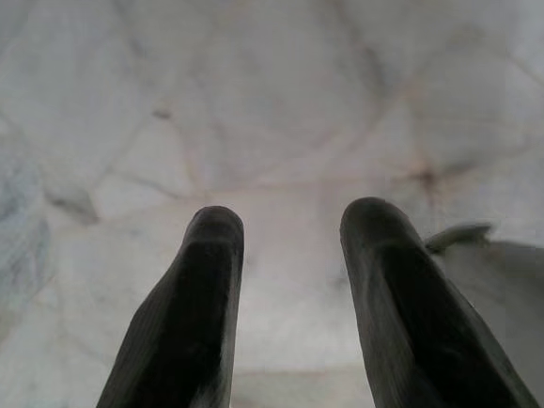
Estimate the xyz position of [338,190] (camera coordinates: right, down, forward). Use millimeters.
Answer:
(113, -23, 652)

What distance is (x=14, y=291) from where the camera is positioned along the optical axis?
2.575ft

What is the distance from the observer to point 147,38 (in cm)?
78.8

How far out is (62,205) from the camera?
0.776 metres

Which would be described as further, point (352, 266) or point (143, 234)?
point (143, 234)

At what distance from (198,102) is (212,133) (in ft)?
0.244

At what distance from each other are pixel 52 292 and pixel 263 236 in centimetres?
47.0

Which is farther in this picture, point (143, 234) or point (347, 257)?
point (143, 234)

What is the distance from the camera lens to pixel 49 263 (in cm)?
77.1

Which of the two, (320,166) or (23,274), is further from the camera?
(23,274)

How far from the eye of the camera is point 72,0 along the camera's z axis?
31.89 inches

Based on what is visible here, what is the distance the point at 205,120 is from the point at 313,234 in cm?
29.1

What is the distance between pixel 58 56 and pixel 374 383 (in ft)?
3.113

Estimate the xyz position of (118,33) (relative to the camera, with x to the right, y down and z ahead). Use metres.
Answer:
(-0.328, -0.364, 0.798)

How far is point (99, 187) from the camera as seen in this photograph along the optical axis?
2.506 feet

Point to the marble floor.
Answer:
[274, 90]

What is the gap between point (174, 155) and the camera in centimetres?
71.8

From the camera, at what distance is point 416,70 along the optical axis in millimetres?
628
